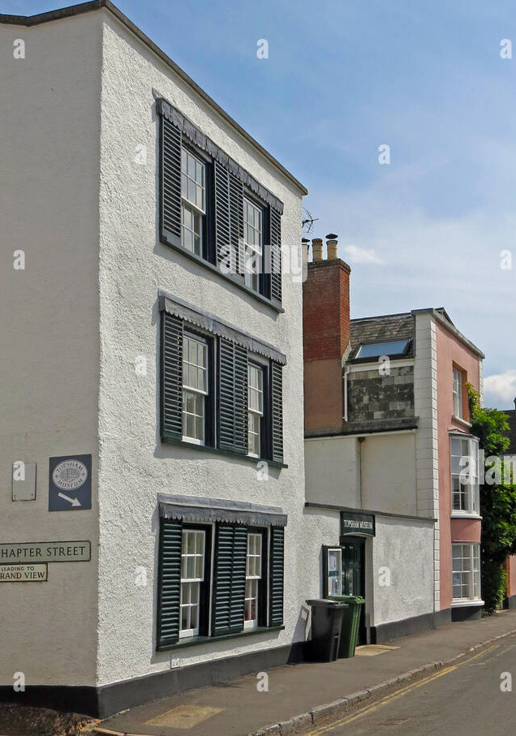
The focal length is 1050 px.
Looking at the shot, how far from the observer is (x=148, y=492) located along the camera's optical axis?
1425 cm

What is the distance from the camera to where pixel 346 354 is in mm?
31339

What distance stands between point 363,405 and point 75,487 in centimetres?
1789

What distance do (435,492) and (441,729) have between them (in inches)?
652

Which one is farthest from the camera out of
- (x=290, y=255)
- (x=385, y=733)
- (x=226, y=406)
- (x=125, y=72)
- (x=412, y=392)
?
(x=412, y=392)

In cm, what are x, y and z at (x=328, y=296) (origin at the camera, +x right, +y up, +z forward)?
(214, 218, 3185)

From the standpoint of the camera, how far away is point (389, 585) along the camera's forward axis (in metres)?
24.2

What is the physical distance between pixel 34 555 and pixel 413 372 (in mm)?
17639

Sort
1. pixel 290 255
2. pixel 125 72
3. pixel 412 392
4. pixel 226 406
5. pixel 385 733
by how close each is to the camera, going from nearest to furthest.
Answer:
pixel 385 733 → pixel 125 72 → pixel 226 406 → pixel 290 255 → pixel 412 392

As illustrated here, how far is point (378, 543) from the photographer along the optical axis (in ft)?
77.7

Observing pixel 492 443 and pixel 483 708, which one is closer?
pixel 483 708

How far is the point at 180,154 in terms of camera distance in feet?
52.1

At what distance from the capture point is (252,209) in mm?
19069

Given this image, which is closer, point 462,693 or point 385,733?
point 385,733

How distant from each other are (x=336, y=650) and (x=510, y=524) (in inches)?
639

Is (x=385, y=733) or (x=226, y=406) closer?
(x=385, y=733)

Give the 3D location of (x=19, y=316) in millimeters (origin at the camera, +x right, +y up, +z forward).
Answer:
(-3146, 677, 13840)

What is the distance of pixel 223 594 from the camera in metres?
16.2

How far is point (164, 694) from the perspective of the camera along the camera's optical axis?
46.9 ft

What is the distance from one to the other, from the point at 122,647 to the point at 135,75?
25.4 ft

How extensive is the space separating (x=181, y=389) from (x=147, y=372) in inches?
42.4

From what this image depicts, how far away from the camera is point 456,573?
99.7 feet

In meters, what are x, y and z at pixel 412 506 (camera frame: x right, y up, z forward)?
(4.18, -3.74, 28.60)
